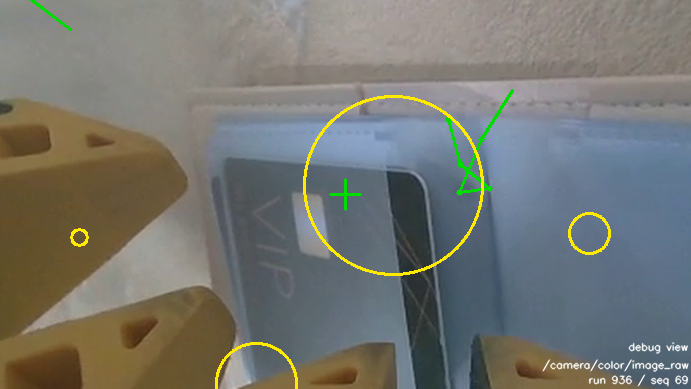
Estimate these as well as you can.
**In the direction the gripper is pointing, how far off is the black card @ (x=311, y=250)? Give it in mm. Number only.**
31

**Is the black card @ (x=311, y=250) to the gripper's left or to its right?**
left

